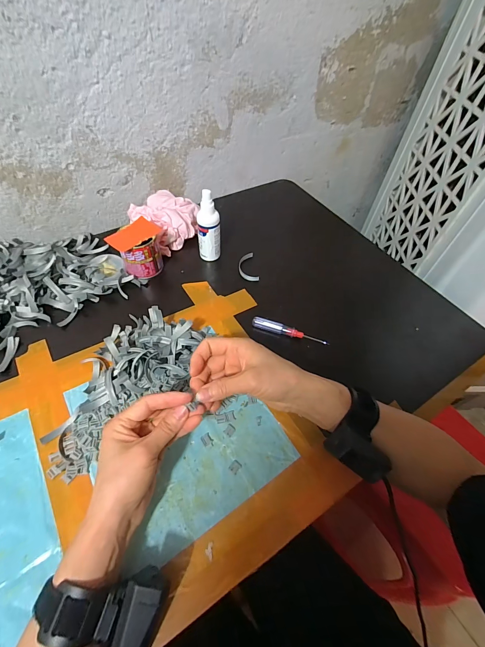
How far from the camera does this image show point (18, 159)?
17.33 inches

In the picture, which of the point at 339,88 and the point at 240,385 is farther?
the point at 339,88

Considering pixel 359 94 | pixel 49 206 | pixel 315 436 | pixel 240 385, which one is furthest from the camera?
pixel 359 94

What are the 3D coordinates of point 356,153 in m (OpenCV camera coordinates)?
(0.331, -0.492, 0.839)

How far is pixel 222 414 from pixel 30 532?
22.9 cm

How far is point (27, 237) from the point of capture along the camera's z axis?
522mm

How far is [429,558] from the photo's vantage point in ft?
1.699

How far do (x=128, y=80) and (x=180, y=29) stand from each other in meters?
0.107

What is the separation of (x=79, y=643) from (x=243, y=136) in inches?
29.66

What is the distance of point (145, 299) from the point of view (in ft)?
1.702

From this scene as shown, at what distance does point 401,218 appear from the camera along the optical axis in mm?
771

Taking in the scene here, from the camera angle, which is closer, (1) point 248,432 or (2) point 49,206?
(1) point 248,432

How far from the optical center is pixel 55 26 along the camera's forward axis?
369 millimetres

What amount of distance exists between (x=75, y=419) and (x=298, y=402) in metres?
0.275

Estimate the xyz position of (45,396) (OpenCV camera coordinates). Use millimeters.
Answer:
(-260, 96, 383)

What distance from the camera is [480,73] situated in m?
0.536

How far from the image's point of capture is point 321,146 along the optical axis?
0.752 m

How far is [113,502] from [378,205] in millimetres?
985

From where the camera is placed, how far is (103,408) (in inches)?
14.65

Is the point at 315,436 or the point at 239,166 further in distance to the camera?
the point at 239,166

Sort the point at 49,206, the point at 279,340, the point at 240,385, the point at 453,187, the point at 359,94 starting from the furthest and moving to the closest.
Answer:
the point at 359,94
the point at 453,187
the point at 49,206
the point at 279,340
the point at 240,385

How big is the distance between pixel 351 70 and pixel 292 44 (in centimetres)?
18.2

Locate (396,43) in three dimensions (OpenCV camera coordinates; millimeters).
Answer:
(346, -630, 653)
